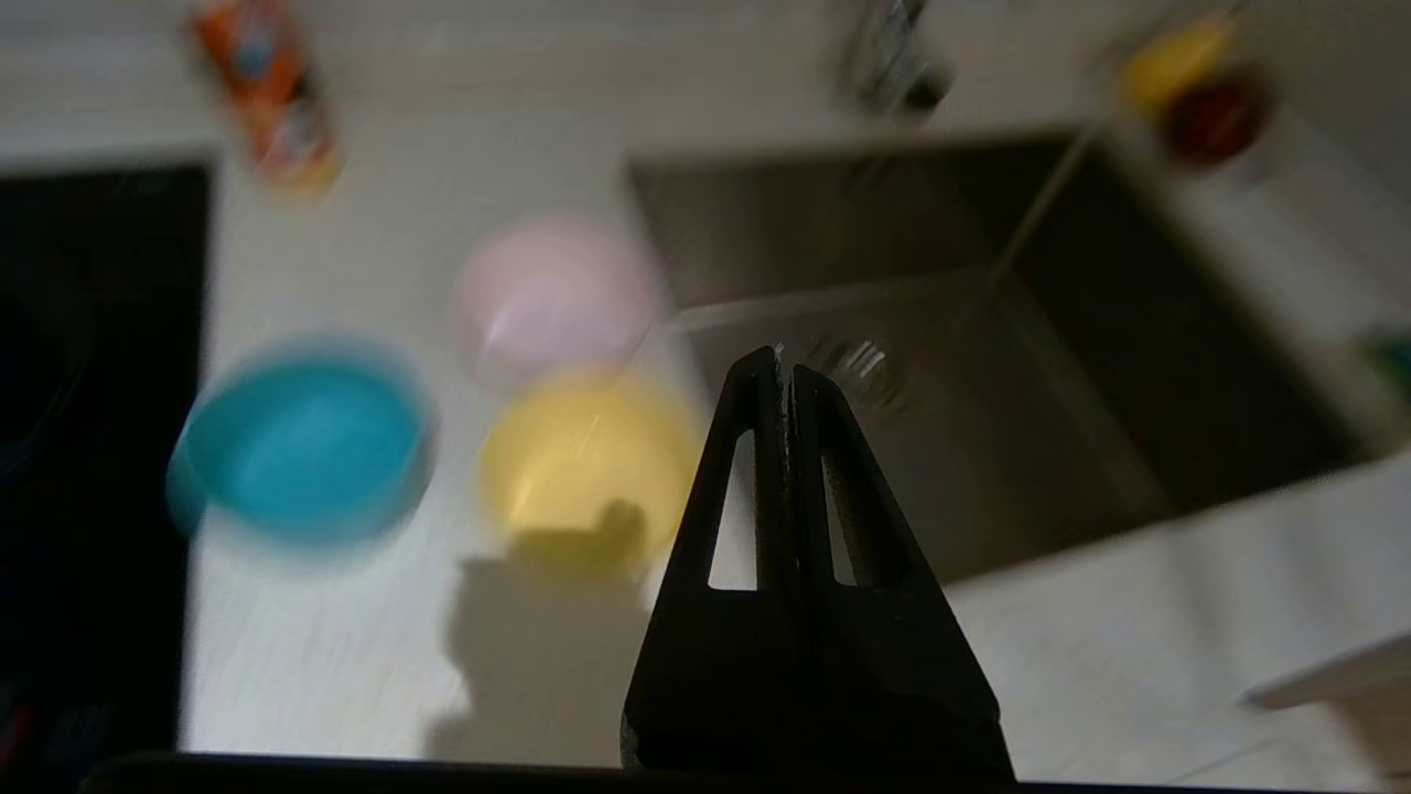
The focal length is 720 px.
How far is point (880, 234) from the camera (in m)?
0.782
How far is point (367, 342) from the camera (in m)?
0.471
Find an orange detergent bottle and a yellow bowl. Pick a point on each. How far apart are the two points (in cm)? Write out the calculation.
Orange detergent bottle: at (247, 34), depth ~ 42.7 cm
Yellow bowl: at (590, 453), depth ~ 44.1 cm
Gap across the image ~ 32.5 cm
Depth gap = 44.1 - 42.7 = 1.4 cm
Distance = sqrt(gap across the image**2 + depth gap**2) = sqrt(32.5**2 + 1.4**2) = 32.5 cm
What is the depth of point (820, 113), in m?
0.681
